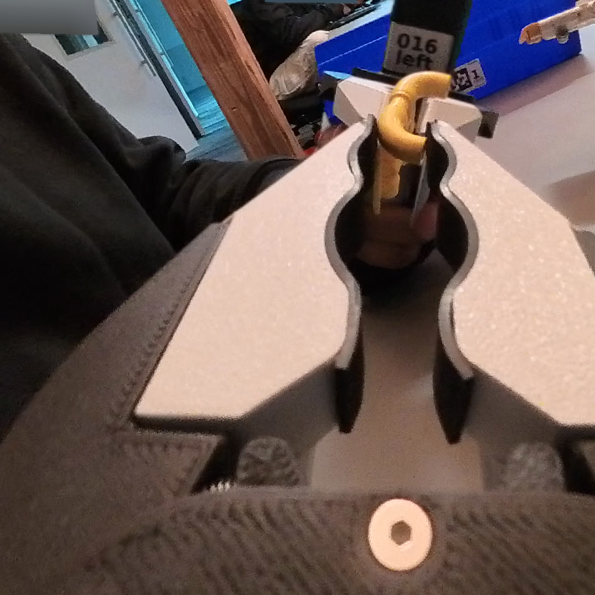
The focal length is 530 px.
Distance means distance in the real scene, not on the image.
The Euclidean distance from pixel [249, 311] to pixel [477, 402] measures 0.035 meters.
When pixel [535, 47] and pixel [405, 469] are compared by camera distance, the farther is pixel [535, 47].
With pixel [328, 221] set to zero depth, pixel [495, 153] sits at 0.294 meters.
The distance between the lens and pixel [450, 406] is 0.081 meters.
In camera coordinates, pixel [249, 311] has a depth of 0.083 meters.
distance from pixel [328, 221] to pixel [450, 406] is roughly 0.037 meters
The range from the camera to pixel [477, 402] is 0.073 meters.
